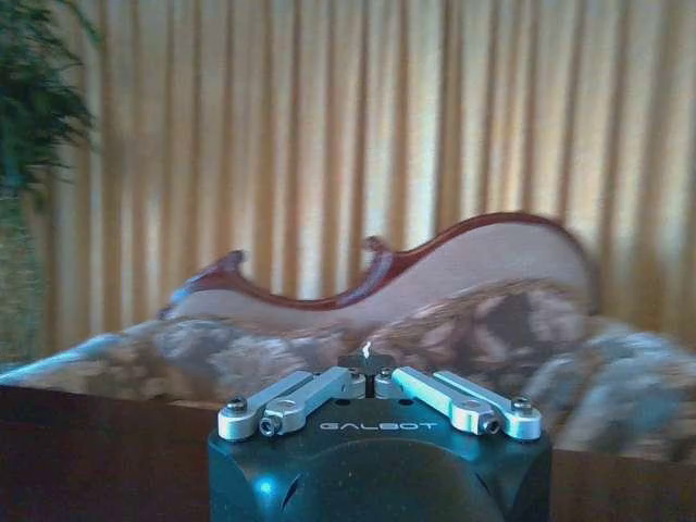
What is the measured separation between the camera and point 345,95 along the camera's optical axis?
2121mm

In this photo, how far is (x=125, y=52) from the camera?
2.280 meters

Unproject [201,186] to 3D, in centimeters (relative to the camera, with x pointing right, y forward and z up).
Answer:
(-76.4, 228.3, 41.5)

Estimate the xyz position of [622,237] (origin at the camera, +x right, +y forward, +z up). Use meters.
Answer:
(1.322, 2.003, 0.123)

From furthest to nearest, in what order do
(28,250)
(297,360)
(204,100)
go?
(204,100) > (28,250) > (297,360)

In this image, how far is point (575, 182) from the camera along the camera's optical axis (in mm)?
2023

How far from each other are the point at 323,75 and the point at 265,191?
65.4cm

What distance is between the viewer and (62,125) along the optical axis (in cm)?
189.9

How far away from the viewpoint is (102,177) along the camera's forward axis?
2363 millimetres

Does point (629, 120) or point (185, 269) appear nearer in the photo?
point (629, 120)

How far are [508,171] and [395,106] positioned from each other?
63.9 centimetres

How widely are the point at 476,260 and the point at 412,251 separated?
24.9 cm

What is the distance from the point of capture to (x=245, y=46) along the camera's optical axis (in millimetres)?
2183

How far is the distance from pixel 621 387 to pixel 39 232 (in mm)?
2771

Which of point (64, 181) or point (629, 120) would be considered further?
point (64, 181)

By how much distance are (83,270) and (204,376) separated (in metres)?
1.471

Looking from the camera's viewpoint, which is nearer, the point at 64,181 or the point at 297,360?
the point at 297,360

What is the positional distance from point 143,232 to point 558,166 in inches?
86.35

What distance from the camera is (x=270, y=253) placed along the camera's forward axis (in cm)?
225.2

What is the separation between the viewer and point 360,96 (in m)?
2.112

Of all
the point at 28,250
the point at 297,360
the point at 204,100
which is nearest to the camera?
the point at 297,360

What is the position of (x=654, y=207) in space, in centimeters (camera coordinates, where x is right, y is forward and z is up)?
(145.5, 197.8, 26.5)

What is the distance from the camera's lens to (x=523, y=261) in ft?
4.880
